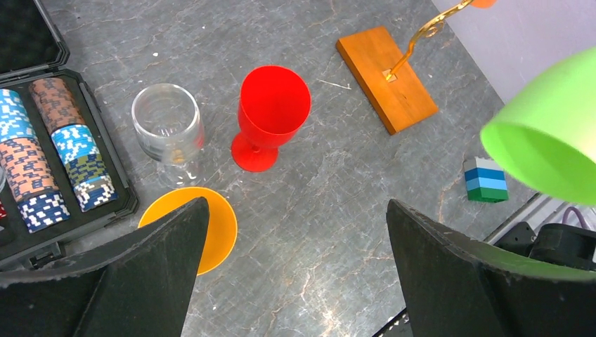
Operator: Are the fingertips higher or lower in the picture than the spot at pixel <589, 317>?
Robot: higher
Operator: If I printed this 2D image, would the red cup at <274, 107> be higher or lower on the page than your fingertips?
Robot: higher
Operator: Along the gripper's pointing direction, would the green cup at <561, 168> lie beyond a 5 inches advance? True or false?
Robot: false
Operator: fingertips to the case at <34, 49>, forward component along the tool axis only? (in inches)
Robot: 10.9 inches
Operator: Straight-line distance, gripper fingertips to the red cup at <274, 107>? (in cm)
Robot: 26.7 centimetres
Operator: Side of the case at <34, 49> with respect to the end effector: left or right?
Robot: left
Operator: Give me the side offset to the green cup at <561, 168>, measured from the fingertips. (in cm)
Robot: right 19.1 centimetres
